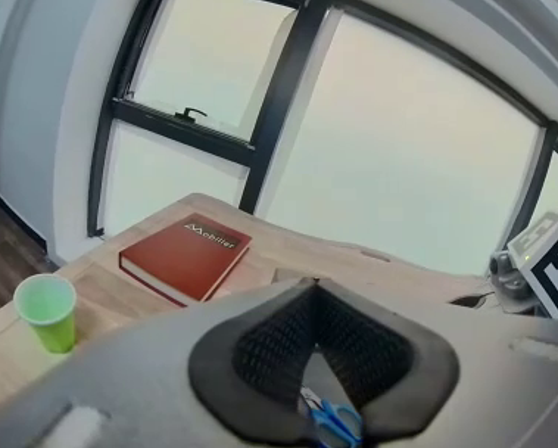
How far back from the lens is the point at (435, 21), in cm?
It's roughly 56.2 cm from the lens.

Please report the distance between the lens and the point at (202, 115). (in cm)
Around 99.8 cm.

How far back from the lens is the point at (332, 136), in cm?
Around 96.3 cm.

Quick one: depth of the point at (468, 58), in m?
Its depth is about 0.673 m.

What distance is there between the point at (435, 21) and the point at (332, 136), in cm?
It comes to 73.9 cm.

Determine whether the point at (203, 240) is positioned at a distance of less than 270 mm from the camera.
no

